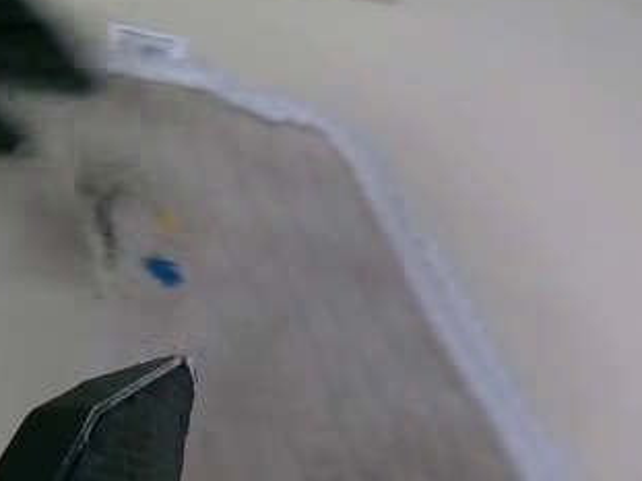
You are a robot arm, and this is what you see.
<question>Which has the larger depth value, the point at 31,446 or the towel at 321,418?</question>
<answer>The towel at 321,418</answer>
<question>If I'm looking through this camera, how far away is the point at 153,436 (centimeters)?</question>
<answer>8.9 centimeters</answer>
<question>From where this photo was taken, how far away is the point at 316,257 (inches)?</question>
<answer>9.2 inches</answer>
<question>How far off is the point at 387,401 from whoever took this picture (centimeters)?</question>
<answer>19.2 centimeters</answer>
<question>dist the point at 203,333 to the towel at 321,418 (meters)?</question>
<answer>0.037 meters</answer>
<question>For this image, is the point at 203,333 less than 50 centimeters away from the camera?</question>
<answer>Yes</answer>
